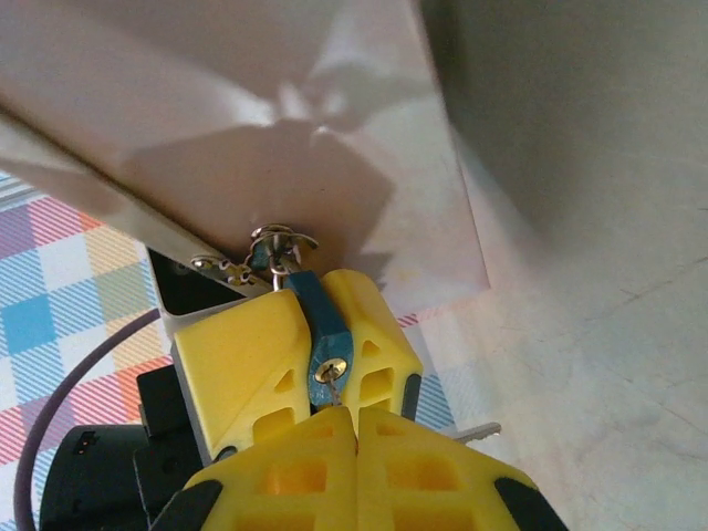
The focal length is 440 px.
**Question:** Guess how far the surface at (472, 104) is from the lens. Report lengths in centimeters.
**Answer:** Approximately 21.4 cm.

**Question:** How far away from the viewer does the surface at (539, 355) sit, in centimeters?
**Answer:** About 23.8 cm.

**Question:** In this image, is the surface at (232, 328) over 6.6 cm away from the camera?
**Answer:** Yes

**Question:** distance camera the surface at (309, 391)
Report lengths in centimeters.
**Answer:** I'd say 10.3 cm.

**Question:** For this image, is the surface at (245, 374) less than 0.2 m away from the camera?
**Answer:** Yes

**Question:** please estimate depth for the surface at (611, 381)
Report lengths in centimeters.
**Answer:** That's 17.2 cm.

